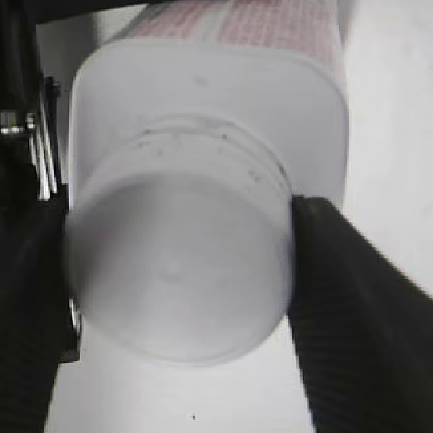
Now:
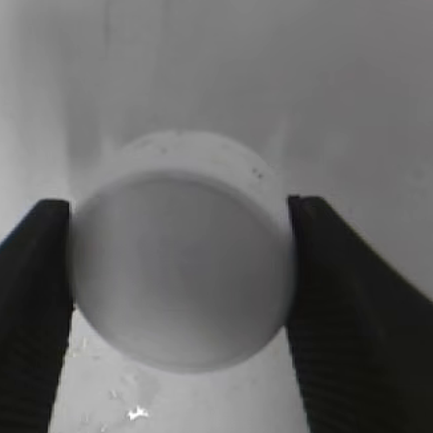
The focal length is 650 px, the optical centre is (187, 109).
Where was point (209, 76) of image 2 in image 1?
out of view
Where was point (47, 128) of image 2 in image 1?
out of view
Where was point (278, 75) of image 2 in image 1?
out of view
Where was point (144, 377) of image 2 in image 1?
out of view
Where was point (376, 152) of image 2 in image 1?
out of view
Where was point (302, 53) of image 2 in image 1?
out of view
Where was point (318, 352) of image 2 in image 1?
on the gripper
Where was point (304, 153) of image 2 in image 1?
out of view
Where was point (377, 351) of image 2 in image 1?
on the gripper
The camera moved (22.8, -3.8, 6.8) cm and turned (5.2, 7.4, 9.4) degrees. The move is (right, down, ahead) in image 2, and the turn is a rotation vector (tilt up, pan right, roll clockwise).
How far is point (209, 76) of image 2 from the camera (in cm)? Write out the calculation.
Match in image 1: out of view, so can't triangulate
Depth ≈ 12.9 cm
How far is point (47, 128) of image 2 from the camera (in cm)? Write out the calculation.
Match in image 1: out of view, so can't triangulate
Depth ≈ 13.5 cm
